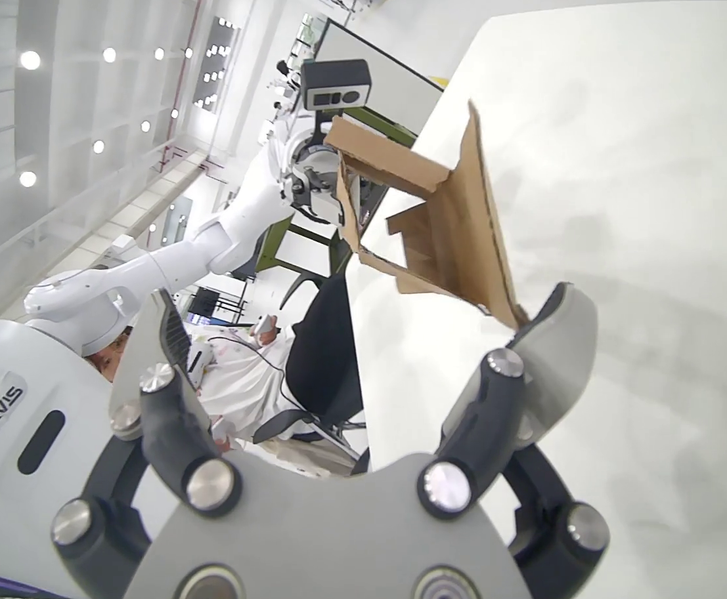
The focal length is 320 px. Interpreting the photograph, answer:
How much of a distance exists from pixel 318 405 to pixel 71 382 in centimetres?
60.9

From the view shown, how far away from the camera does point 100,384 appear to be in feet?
1.307

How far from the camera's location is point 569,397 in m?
0.080

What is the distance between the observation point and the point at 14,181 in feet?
10.631

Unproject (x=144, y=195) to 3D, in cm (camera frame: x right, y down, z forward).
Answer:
(-416.4, -195.0, 540.9)

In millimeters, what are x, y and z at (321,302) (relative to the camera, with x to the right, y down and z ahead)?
(-113, 3, 819)

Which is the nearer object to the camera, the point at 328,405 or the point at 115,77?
the point at 328,405

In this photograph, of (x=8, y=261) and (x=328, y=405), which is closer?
(x=328, y=405)

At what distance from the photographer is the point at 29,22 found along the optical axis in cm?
248.0

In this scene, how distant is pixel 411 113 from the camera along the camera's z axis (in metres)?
1.515

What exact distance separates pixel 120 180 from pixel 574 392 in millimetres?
6952

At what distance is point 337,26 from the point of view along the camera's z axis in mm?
1297

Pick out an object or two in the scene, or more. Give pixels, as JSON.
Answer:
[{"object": "carton", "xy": [452, 224]}]

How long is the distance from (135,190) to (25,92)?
261.2 centimetres

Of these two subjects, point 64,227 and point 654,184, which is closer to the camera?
point 654,184

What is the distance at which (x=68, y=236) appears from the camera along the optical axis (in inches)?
174.85

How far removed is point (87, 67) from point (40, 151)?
131.2cm

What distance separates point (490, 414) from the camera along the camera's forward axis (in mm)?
74
